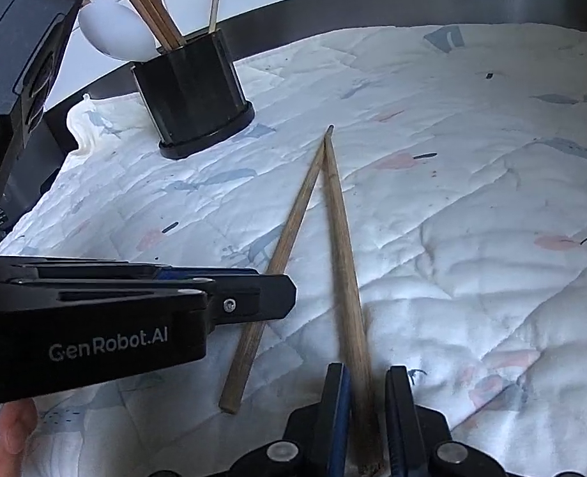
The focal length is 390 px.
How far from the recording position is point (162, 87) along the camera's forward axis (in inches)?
14.24

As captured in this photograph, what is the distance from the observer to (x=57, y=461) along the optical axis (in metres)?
0.146

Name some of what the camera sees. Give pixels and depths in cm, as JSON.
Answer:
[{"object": "white quilted cloth", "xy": [584, 291], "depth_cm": 12.3}, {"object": "black ribbed utensil holder", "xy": [191, 92], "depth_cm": 36.6}]

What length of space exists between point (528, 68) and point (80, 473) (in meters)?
0.476

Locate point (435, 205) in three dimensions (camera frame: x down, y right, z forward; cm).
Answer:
(-1.8, 7.3, 19.4)

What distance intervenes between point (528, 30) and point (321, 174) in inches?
14.43

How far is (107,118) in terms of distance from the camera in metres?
0.595

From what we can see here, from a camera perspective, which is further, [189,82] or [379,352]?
[189,82]

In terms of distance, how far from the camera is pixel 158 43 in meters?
0.324

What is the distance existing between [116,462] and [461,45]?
19.73 inches

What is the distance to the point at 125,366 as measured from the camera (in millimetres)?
82

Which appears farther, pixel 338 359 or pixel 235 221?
pixel 235 221

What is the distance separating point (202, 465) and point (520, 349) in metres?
0.124

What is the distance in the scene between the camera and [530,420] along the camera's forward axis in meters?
0.094

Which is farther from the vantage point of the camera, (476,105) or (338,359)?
(476,105)

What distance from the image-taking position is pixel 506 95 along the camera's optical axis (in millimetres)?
285

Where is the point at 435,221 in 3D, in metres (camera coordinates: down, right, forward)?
(-0.009, 0.070, 0.184)

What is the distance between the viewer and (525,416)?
96 millimetres
